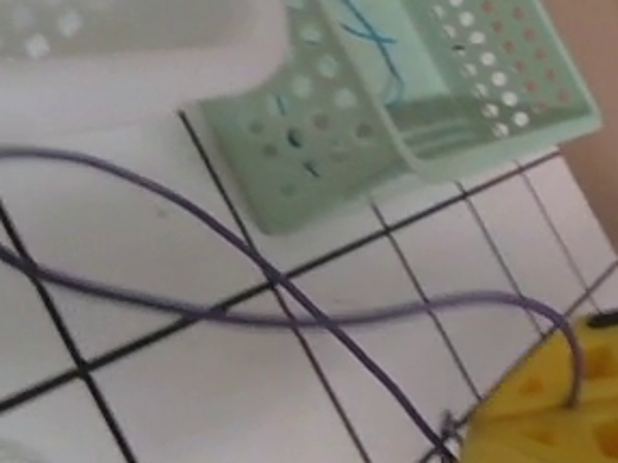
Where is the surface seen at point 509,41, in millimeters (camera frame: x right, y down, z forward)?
(127, -120, 530)

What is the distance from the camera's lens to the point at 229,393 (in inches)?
12.40

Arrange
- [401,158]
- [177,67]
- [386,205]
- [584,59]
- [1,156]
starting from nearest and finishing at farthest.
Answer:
[177,67] < [1,156] < [401,158] < [386,205] < [584,59]

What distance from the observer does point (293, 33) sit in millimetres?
330

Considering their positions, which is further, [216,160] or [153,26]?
[216,160]

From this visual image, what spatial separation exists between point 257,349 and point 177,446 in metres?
0.057

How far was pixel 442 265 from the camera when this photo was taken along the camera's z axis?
1.512 ft

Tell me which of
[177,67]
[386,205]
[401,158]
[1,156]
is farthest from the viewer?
[386,205]

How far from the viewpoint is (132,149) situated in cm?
33.5

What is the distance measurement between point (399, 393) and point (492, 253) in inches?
6.31

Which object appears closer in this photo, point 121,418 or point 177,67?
point 177,67

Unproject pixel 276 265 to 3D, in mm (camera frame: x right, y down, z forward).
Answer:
(-13, 15, 364)

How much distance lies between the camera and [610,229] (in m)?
0.720

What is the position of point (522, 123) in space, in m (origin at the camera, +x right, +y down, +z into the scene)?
(0.136, -0.069, 0.534)

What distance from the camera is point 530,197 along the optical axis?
1.932 ft

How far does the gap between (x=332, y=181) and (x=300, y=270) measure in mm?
53

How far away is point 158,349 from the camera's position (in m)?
0.301

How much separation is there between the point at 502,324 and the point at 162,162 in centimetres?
23.0

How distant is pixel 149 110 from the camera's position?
195mm

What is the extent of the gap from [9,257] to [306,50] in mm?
130

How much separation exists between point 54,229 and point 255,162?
95mm

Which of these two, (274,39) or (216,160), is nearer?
(274,39)

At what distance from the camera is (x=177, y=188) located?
34.2cm
